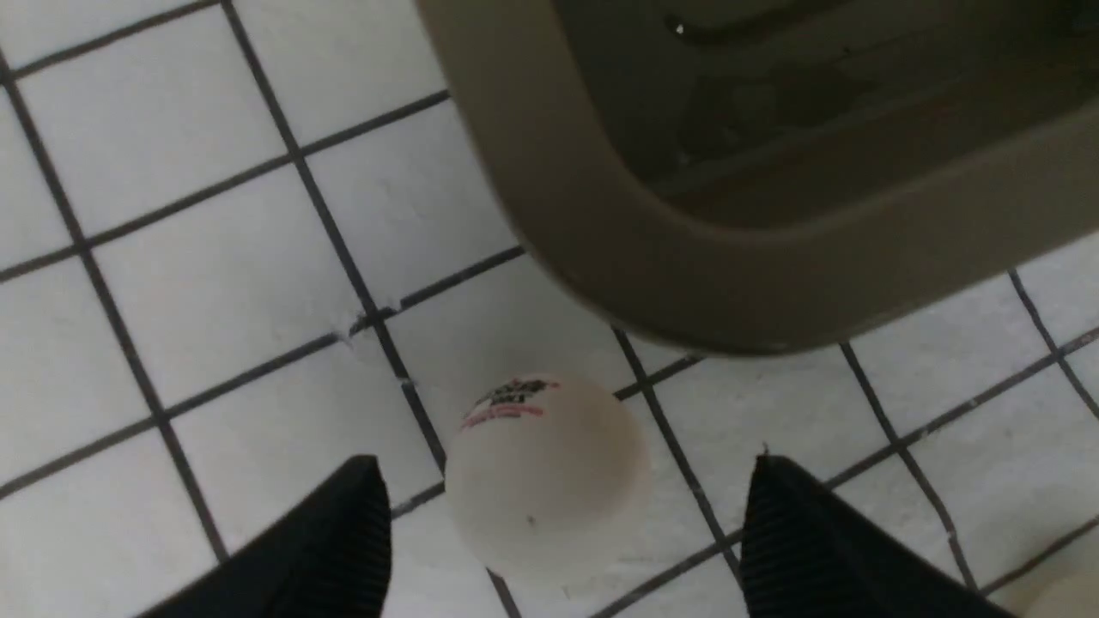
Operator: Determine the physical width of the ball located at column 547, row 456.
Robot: 3.9 cm.
